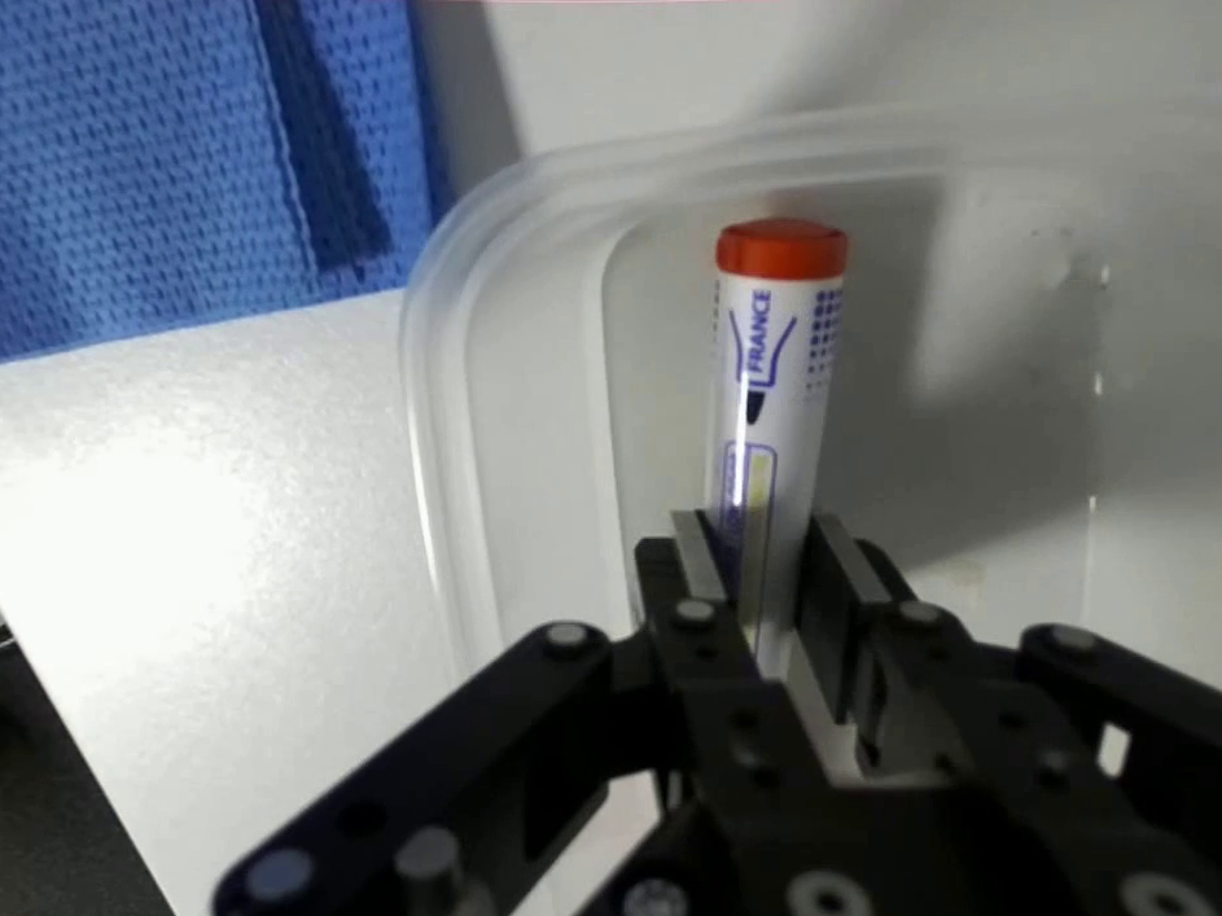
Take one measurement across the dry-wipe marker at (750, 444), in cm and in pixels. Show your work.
True size ≈ 1.7 cm
Opposite edges: (710, 441), (819, 451)
Apparent size = sqrt((819 - 710)^2 + (451 - 441)^2) = 109 px
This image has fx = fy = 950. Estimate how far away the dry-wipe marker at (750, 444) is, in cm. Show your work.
Depth = focal length * true size / apparent size = 950 * 1.7 / 109 = 14.8 cm
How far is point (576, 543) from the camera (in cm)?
19.9
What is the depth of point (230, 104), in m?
0.171
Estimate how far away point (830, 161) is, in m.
0.159
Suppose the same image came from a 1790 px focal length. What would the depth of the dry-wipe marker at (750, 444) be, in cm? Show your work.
Depth = focal length * true size / apparent size = 1790 * 1.7 / 109 = 27.9 cm
